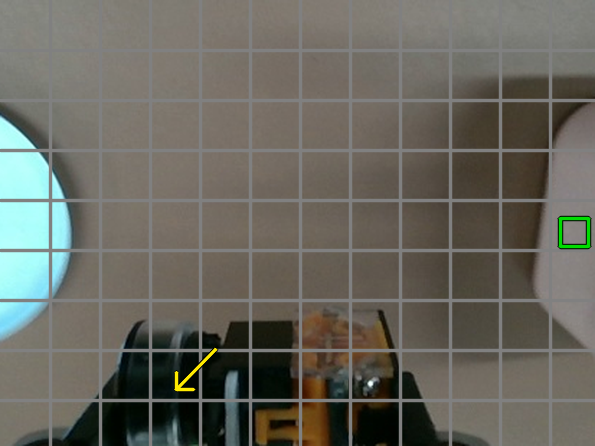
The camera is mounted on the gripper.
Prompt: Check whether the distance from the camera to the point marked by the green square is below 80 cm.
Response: yes

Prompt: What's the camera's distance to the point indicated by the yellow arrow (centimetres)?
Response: 13.7

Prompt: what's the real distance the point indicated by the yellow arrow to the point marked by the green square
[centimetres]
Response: 36.8

